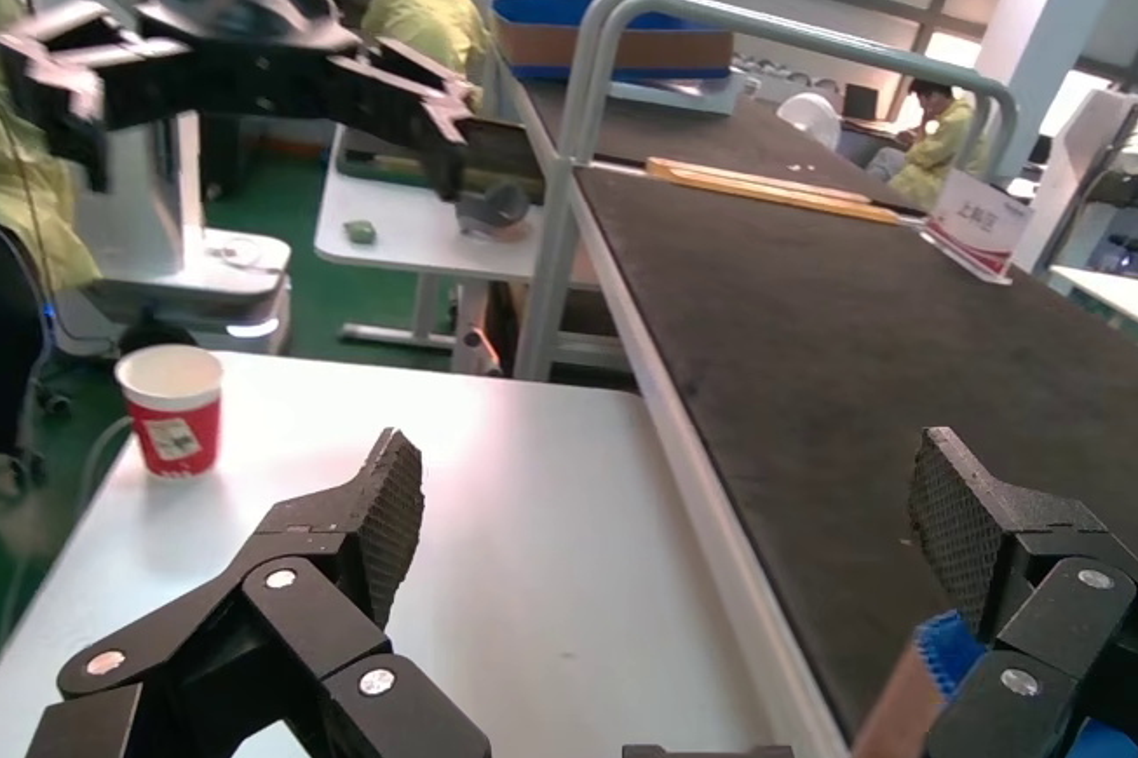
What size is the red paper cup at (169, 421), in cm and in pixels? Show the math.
Actual span ≈ 11.7 cm
Endpoints: (169, 342), (169, 476)
Span in the image = 476 - 342 = 134 px
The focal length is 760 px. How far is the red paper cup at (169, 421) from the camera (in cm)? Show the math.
Distance = focal length · actual span / span in the image = 760 · 11.7 / 134 = 66.4 cm
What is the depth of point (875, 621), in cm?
39.8
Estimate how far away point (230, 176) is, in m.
2.883
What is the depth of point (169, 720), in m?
0.088
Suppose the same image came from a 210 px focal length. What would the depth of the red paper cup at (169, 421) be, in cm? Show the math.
Distance = focal length · actual span / span in the image = 210 · 11.7 / 134 = 18.3 cm
